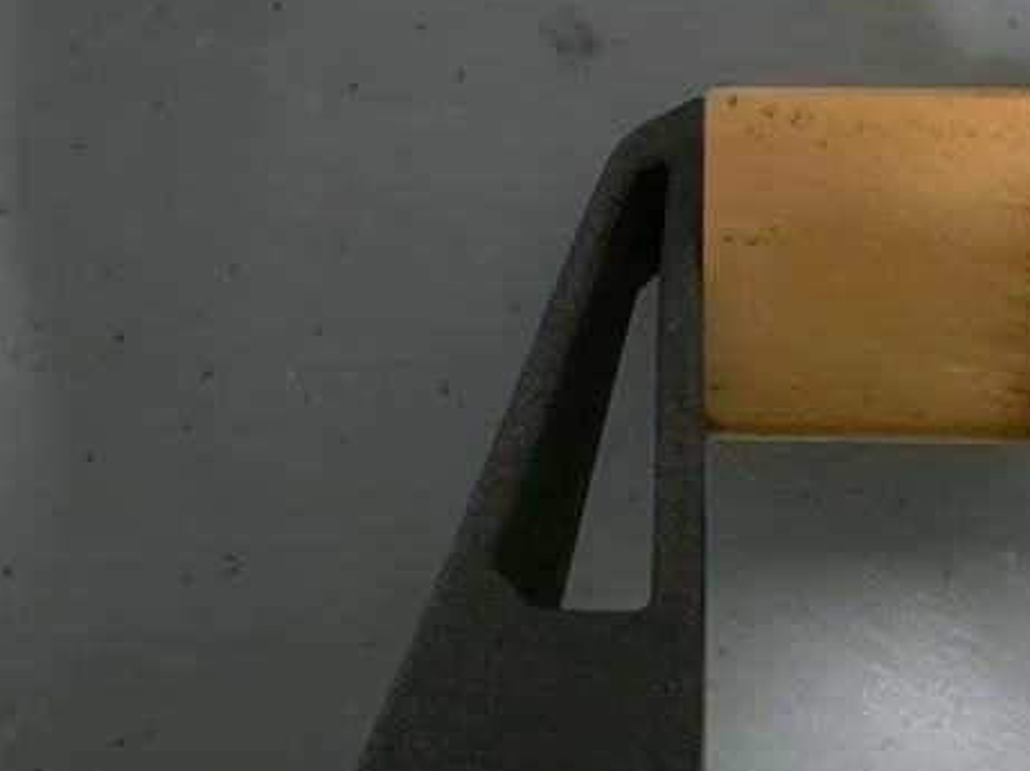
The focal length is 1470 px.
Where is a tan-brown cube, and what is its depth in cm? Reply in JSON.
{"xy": [884, 260], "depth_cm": 11.9}
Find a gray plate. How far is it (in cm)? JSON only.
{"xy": [66, 75], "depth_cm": 13.2}
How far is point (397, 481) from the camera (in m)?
0.139
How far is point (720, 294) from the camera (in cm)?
11.9
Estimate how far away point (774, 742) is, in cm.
14.7
